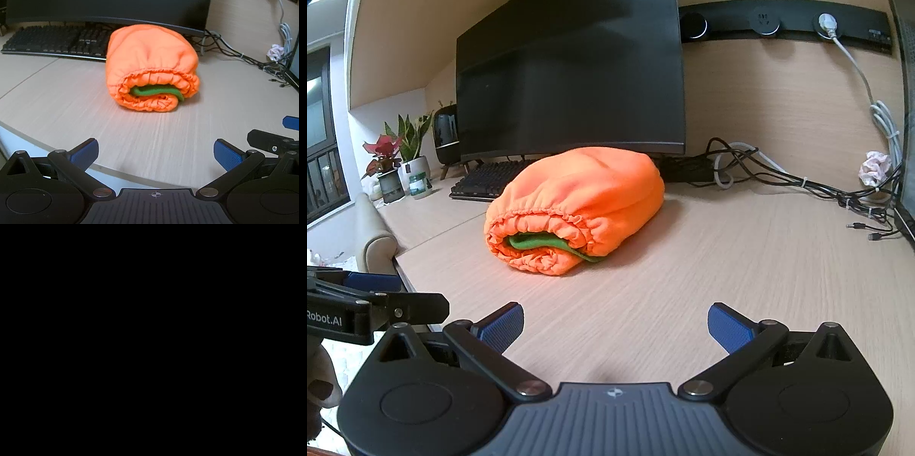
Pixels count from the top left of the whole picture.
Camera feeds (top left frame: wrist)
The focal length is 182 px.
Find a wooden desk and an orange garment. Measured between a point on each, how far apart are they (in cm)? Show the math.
Wooden desk: at (58, 101), depth: about 28.7 cm
Orange garment: at (152, 65), depth: about 26.4 cm
Gap in the image plane: about 17.7 cm
Depth gap = 28.7 - 26.4 = 2.3 cm
Straight-line distance = sqrt(gap in the image plane^2 + depth gap^2) = sqrt(17.7^2 + 2.3^2) = 17.8 cm
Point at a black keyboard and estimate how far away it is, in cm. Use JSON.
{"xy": [58, 40], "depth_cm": 45.2}
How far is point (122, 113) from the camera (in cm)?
28.8
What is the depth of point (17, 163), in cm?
7.0
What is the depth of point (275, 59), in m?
0.586
